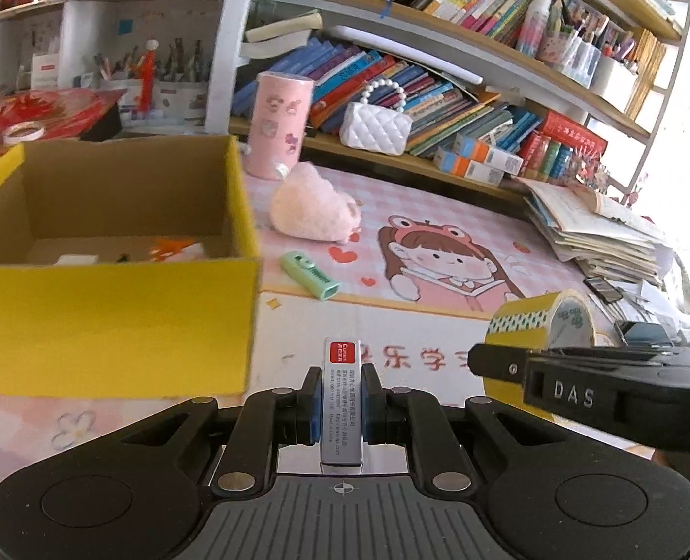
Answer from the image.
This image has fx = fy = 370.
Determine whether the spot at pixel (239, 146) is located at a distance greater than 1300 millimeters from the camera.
no
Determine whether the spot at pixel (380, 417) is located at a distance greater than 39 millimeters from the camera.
yes
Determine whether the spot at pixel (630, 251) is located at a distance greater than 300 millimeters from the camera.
yes
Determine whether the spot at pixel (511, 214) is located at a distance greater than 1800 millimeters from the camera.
no
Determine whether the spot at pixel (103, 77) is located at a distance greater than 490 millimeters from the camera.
yes
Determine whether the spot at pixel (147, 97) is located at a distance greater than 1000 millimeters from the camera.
no
